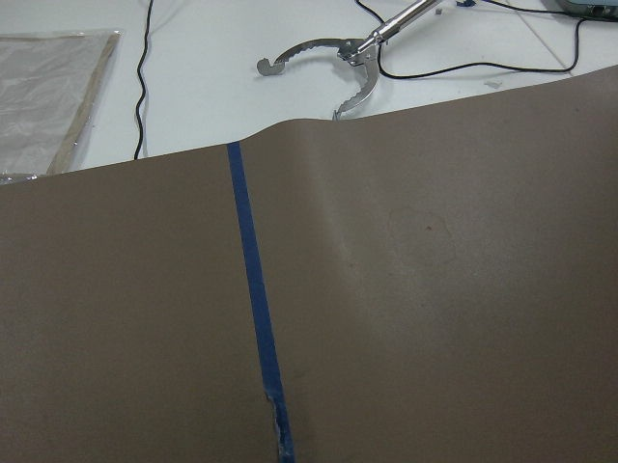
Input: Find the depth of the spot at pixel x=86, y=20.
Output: approx. 66 centimetres
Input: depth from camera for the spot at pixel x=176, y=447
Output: approx. 24 centimetres
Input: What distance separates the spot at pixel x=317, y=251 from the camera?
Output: approx. 30 centimetres
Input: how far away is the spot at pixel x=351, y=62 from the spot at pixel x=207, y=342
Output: approx. 41 centimetres
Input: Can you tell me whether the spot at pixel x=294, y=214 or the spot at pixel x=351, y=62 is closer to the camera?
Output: the spot at pixel x=294, y=214
